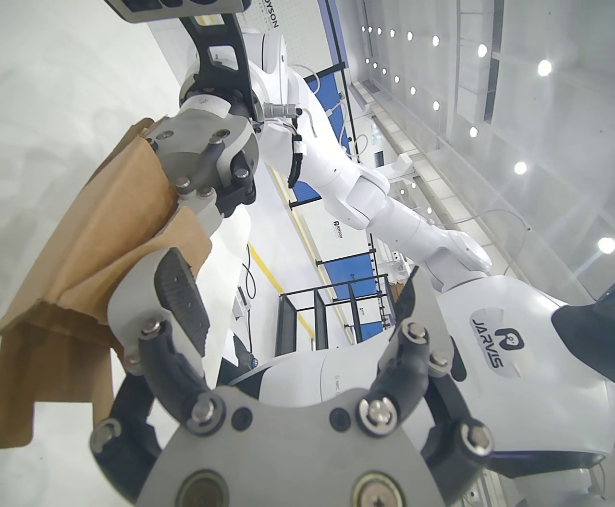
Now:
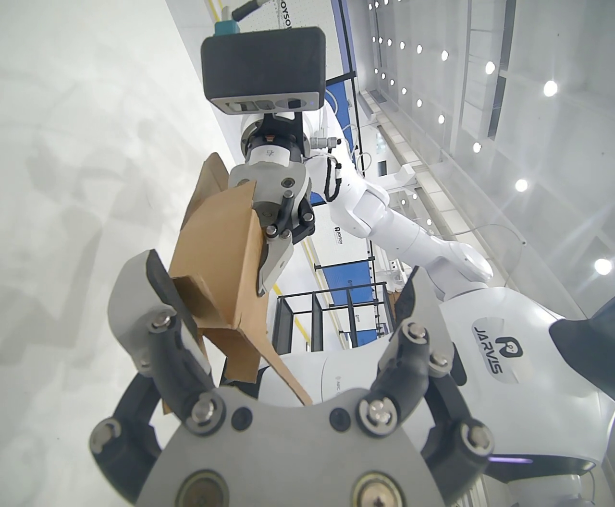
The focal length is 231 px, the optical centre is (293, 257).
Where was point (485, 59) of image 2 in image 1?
[477, 42]
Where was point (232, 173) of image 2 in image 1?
moved
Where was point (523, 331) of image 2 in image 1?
[524, 321]
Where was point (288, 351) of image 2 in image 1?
[293, 348]
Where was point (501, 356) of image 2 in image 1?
[501, 349]
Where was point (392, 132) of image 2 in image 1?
[387, 122]
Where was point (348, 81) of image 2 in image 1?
[338, 73]
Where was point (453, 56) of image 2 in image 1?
[445, 41]
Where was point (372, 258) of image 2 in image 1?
[373, 250]
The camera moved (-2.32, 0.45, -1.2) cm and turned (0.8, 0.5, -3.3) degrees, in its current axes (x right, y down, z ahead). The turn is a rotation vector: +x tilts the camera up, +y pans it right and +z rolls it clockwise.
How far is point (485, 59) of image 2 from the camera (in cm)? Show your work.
Match in image 1: (477, 42)
Lens distortion: too large to triangulate
Estimated depth: about 349.4 cm
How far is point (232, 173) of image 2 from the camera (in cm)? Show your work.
Match in image 1: it moved, so can't triangulate
Estimated depth: about 20.7 cm
